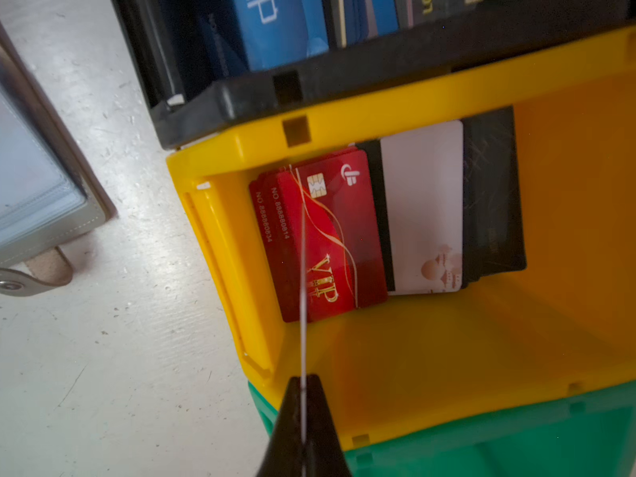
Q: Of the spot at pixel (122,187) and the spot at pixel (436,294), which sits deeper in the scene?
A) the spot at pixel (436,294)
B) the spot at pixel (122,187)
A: A) the spot at pixel (436,294)
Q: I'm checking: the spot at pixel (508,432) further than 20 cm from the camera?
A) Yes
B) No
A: B) No
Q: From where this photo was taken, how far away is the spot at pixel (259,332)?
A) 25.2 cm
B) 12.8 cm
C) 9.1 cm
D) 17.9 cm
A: B) 12.8 cm
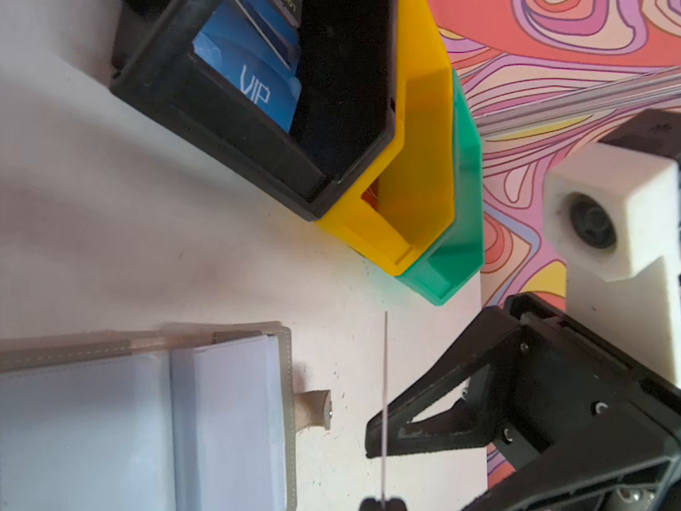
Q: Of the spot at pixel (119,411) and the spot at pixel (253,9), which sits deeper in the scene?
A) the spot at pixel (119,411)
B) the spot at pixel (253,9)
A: B) the spot at pixel (253,9)
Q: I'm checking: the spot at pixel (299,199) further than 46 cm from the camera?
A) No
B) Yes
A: A) No
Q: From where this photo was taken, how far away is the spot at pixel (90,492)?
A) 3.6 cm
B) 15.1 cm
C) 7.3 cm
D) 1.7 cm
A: B) 15.1 cm
